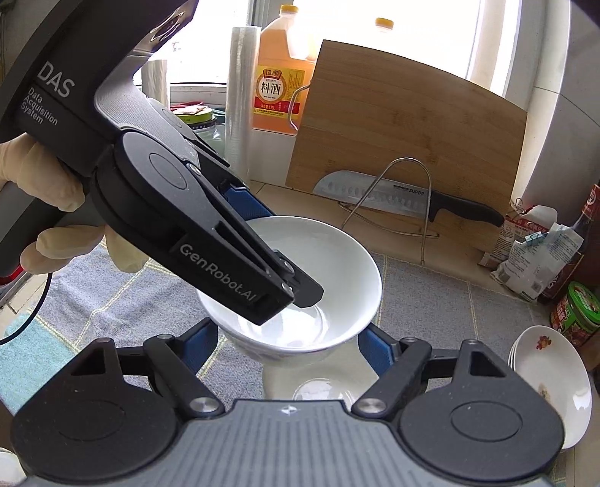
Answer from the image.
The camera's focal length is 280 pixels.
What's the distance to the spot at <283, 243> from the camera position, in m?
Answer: 0.189
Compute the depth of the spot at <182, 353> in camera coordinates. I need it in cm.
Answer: 9.8
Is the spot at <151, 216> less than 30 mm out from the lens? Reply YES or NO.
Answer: NO
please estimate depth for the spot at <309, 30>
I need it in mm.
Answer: 391
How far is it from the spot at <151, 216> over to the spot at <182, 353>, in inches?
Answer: 2.4
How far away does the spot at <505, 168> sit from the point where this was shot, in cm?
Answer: 34.2
